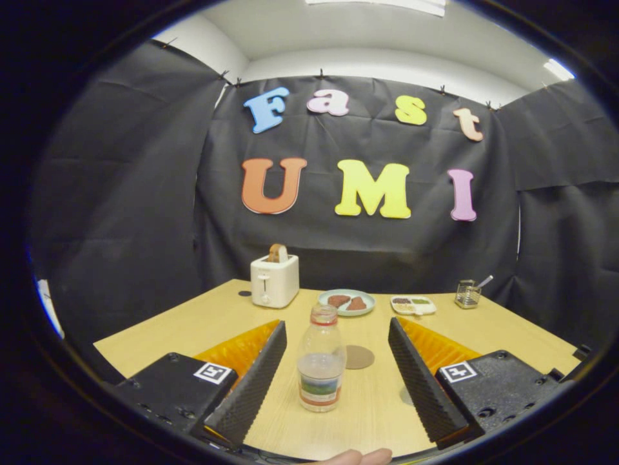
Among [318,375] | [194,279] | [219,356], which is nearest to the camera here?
[219,356]

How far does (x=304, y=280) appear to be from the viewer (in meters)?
0.892

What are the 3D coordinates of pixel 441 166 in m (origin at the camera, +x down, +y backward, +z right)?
(-0.386, -0.846, 0.633)

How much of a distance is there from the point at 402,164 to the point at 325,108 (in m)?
0.536

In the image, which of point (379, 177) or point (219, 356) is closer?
point (219, 356)

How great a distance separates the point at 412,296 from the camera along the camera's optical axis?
678mm

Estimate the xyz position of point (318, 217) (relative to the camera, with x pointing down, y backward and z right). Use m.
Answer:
(-0.075, -0.908, 0.036)

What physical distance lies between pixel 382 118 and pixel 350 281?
0.946 meters

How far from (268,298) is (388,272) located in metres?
0.523

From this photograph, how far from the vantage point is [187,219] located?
92.0 cm

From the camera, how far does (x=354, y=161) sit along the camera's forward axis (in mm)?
906

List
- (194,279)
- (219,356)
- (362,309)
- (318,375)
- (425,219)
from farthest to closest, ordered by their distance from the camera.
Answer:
(194,279)
(425,219)
(362,309)
(318,375)
(219,356)

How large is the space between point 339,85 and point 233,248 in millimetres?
1192

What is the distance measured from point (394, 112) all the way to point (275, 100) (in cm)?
67.2

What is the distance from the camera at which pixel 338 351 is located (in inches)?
7.71

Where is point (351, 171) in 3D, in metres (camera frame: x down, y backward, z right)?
(-0.317, -0.906, 0.181)

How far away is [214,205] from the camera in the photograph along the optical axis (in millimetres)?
954

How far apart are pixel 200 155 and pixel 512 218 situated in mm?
1760

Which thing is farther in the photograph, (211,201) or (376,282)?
(211,201)

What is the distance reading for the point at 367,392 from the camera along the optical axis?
229mm

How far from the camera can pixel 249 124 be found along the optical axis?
99.9cm

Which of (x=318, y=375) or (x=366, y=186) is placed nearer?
(x=318, y=375)

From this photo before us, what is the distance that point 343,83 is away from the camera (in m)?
0.943
